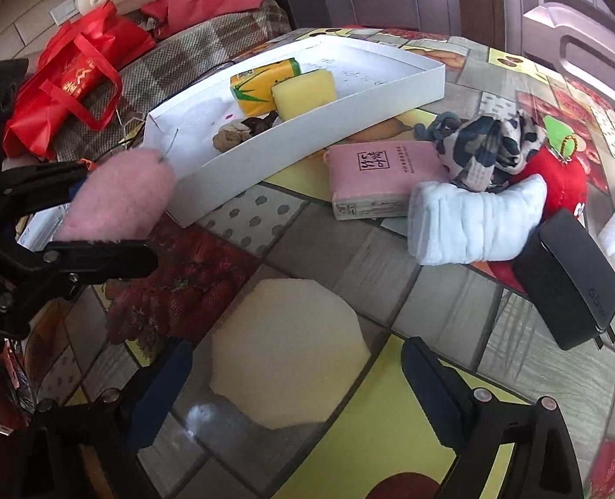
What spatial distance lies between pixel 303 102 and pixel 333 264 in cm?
16.5

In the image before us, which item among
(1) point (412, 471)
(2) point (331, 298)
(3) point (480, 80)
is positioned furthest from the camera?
(3) point (480, 80)

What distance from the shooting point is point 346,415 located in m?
0.10

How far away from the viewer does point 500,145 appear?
0.317 feet

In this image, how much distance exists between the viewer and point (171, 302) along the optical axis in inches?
6.37

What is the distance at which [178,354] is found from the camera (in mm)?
93

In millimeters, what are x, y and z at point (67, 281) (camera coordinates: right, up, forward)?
(-96, -11, 75)

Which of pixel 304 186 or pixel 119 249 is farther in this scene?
pixel 304 186

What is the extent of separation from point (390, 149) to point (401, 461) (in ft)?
0.56

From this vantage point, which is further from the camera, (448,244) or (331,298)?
(331,298)

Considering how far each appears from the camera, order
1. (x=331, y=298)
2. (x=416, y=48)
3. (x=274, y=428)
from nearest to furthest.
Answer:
(x=274, y=428)
(x=331, y=298)
(x=416, y=48)

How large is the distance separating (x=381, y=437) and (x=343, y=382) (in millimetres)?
33

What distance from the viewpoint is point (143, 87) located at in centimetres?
45.9

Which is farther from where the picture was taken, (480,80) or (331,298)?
(480,80)

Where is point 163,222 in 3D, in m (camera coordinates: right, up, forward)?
(-0.127, 0.025, 0.214)

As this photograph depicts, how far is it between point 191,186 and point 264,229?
6.2 centimetres

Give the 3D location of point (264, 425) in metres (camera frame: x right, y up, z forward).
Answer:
(-0.020, -0.084, 0.108)

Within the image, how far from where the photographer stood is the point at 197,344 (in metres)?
0.14

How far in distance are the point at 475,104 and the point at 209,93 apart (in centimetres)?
35.3

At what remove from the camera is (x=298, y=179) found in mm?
200

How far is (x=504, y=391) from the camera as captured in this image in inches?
3.62

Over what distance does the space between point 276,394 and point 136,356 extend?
102mm

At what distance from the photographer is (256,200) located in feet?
0.65
